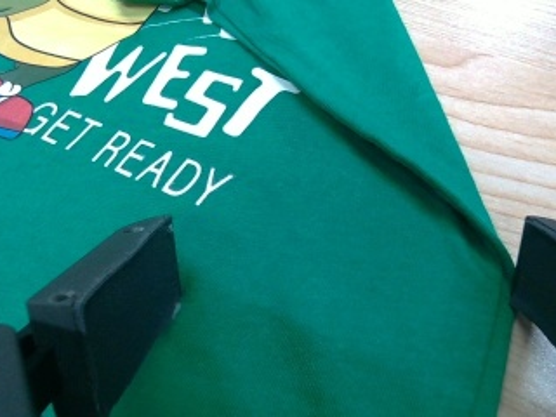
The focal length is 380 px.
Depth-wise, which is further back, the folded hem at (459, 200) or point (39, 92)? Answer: point (39, 92)
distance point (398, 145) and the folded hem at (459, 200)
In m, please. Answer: 0.022 m
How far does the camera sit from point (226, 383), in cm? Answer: 8.1 cm
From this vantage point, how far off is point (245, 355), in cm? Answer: 8.3 cm
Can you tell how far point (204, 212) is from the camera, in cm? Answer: 10.1 cm
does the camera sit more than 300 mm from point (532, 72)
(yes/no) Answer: no
